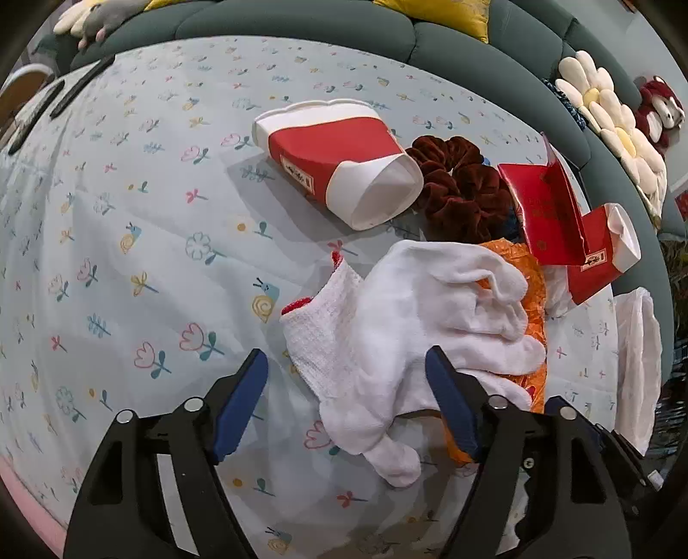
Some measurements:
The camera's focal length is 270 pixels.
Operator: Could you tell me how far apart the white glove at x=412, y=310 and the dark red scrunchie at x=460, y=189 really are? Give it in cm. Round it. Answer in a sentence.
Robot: That's roughly 9 cm.
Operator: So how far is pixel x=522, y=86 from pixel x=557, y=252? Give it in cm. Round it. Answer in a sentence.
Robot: That's roughly 77 cm.
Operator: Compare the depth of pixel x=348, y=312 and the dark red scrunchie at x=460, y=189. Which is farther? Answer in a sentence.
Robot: My answer is the dark red scrunchie at x=460, y=189.
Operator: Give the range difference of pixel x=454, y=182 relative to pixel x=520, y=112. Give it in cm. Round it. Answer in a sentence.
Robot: I'd say -37 cm.
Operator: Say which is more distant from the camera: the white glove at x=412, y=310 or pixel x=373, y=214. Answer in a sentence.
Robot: My answer is pixel x=373, y=214.
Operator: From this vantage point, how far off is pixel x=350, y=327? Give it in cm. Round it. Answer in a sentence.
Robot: It's 11 cm away.
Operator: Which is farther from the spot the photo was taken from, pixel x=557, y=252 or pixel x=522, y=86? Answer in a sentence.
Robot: Pixel x=522, y=86 is further.
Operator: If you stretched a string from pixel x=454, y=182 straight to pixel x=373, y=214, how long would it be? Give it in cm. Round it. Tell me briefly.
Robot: Somewhere around 6 cm.
